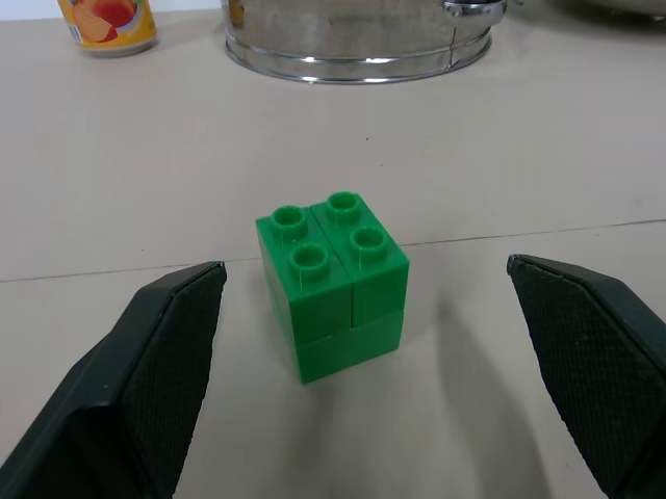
lens-to-spot at [52, 400] distance: 56 mm
lens-to-spot at [390, 410] distance: 115 mm
lens-to-spot at [484, 477] distance: 100 mm
lens-to-spot at [341, 229] distance: 113 mm
lens-to-spot at [257, 301] distance: 143 mm
lens-to-spot at [416, 446] distance: 107 mm
the spot at [388, 137] distance from viewpoint: 231 mm
